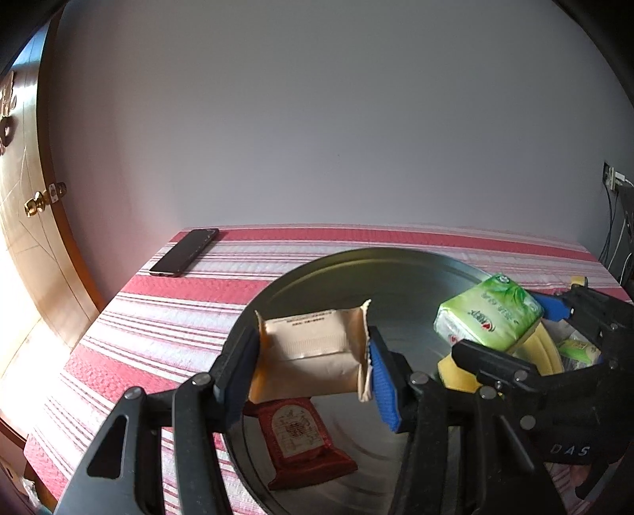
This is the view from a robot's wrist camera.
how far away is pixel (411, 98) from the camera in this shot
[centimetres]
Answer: about 32 centimetres
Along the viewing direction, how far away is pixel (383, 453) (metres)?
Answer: about 0.13 metres
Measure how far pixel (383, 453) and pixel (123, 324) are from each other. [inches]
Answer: about 13 inches
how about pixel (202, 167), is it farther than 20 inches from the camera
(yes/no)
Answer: no
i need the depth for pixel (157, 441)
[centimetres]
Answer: about 5 centimetres
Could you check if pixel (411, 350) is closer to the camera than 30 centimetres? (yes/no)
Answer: yes
